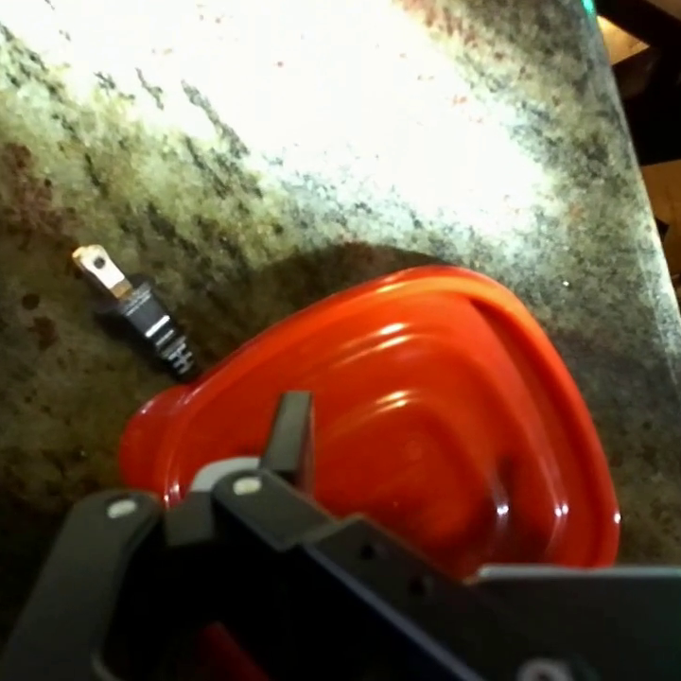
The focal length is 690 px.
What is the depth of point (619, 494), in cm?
27.7
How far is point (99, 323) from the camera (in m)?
0.24
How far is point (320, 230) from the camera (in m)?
0.24
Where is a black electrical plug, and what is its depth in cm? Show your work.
Pixel: (144, 312)
Edge pixels: (75, 250), (198, 372)
Size in pixels = √((198 − 75)² + (372 − 250)²) = 173 px
Physical size ≈ 5.4 cm
Depth = focal length × physical size / size in pixels = 690 × 5.4 / 173 = 21.5 cm
